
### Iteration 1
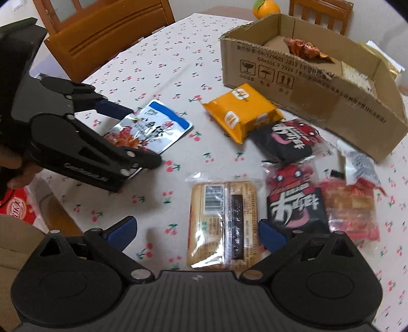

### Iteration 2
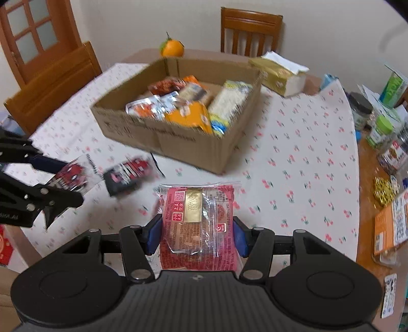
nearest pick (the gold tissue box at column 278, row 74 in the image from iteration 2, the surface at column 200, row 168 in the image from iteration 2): the surface at column 200, row 168 in the image from iteration 2
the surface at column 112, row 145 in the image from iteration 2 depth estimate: 13.2 in
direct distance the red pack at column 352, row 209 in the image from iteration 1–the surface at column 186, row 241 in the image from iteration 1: 6.1 in
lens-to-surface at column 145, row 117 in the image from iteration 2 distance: 9.8 in
